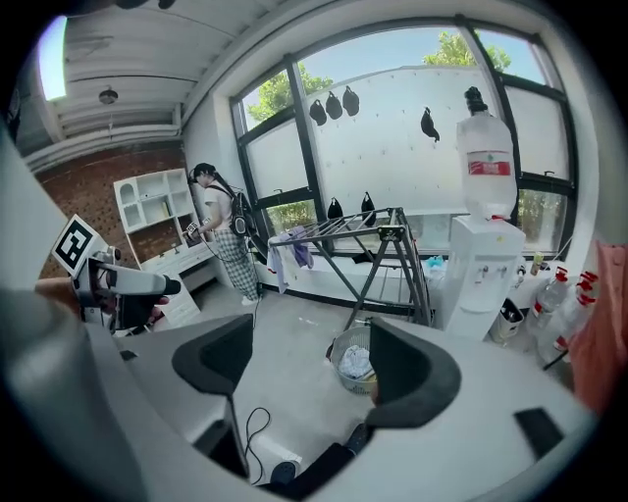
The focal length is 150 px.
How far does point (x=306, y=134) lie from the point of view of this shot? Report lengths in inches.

44.3 inches

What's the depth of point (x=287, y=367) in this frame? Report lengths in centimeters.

86.3 centimeters

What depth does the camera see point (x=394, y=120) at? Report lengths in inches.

33.1 inches

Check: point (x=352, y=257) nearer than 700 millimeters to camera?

No

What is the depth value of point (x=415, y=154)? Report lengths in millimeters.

884 millimeters

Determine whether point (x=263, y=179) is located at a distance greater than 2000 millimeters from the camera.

No

